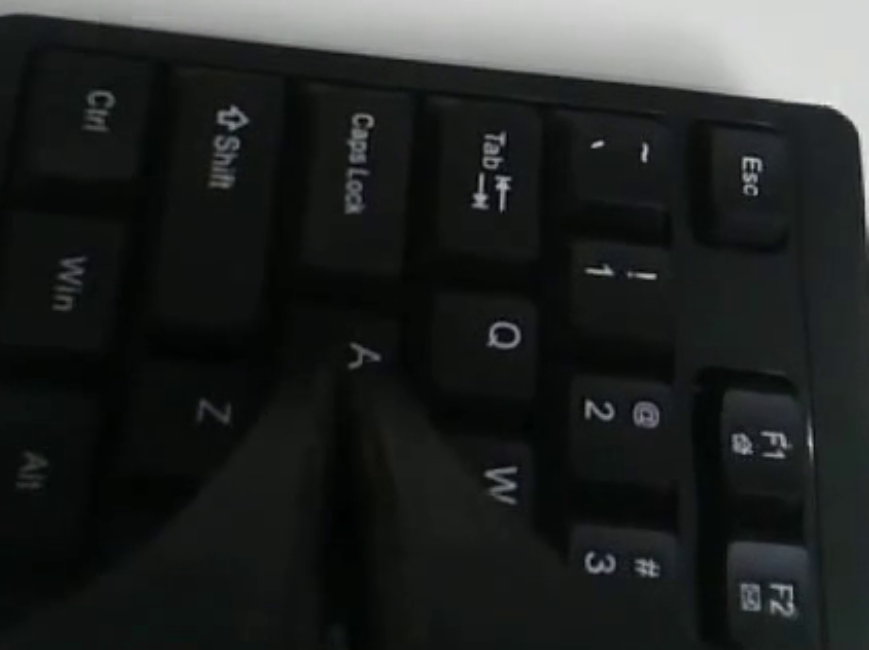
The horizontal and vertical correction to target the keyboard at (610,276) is 38 mm right and 15 mm up.
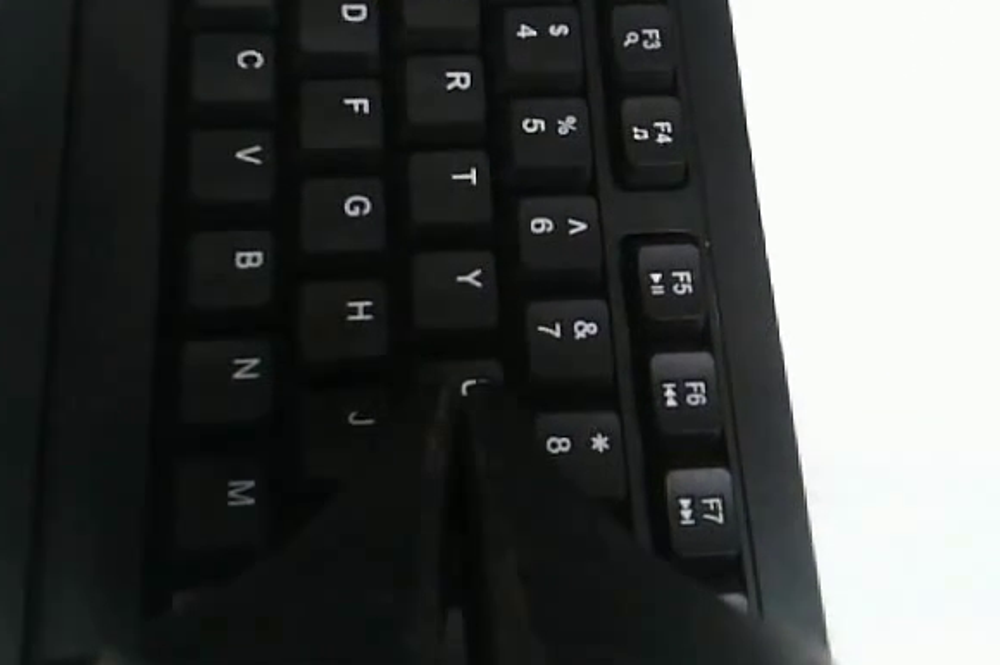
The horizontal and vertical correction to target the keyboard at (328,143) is 22 mm left and 39 mm up.
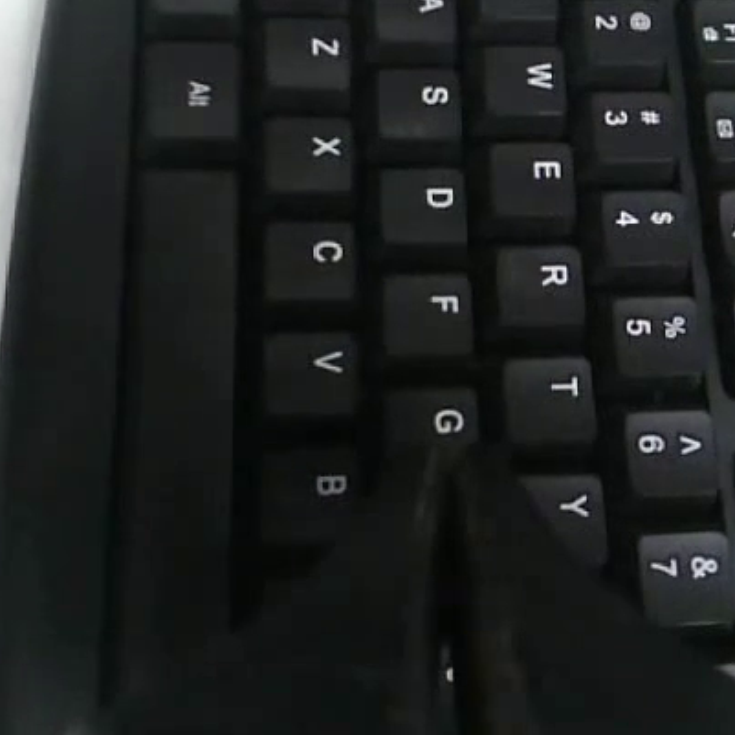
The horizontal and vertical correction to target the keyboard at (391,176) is 9 mm left and 40 mm up.
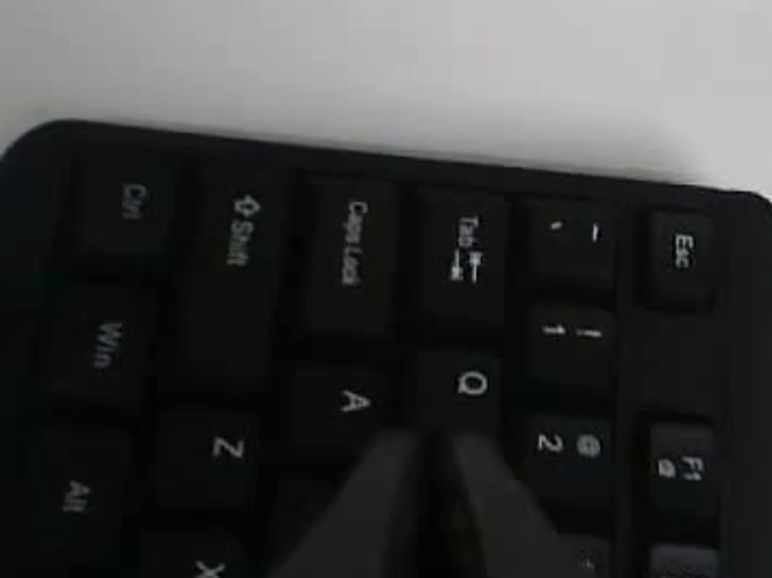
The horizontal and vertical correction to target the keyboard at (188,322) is 38 mm left and 4 mm up.
